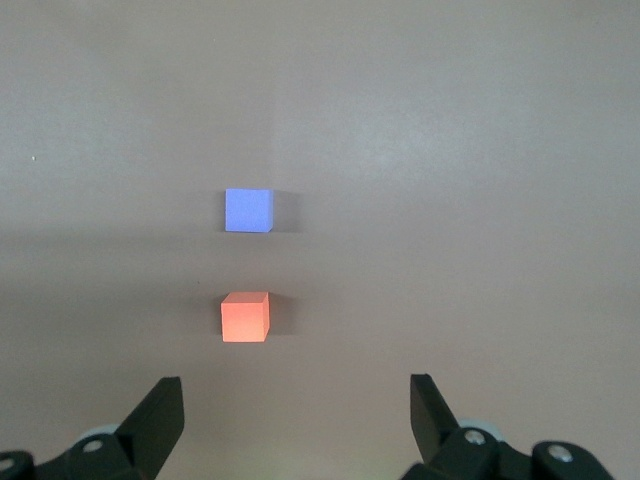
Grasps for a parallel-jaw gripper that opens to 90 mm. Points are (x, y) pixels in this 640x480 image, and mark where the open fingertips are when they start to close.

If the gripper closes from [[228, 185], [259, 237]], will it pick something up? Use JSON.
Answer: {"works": true}

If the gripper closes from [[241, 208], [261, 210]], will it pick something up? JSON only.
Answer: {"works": false, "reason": "too_narrow"}

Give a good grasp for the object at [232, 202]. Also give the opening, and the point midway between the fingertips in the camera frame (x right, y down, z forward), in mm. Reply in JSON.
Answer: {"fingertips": [[224, 207], [277, 210]], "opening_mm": 79, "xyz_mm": [-105, -48, 573]}

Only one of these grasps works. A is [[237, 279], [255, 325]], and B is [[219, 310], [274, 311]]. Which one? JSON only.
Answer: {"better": "B", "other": "finger_hits_object"}

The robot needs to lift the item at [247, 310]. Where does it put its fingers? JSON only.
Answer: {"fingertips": [[220, 321], [275, 307]]}

